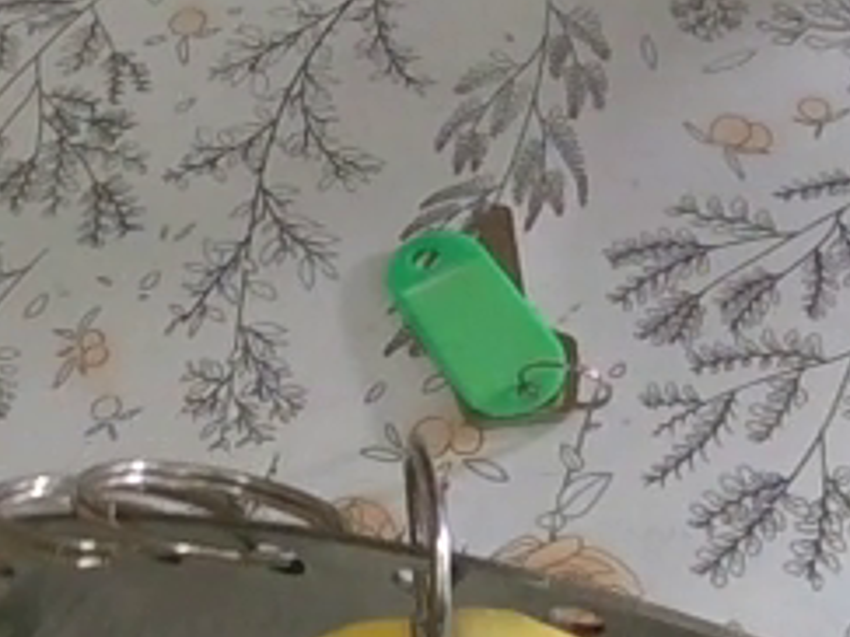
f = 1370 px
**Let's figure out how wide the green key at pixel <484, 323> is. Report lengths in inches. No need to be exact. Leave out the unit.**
1

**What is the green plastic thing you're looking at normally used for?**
It is a tag used to label a key so it can be identified.

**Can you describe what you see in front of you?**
A key with a bright green plastic tag lies on a pale surface printed with leafy branches and small orange fruits or flowers. Along the bottom edge is part of a grey object with shiny metal rings through it, and a bit of something yellow shows there too.

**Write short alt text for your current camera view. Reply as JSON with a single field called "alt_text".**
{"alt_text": "A green plastic key tag resting on a key on a pale surface with a botanical print, with metal rings in the foreground."}

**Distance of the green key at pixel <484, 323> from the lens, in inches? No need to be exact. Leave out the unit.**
11

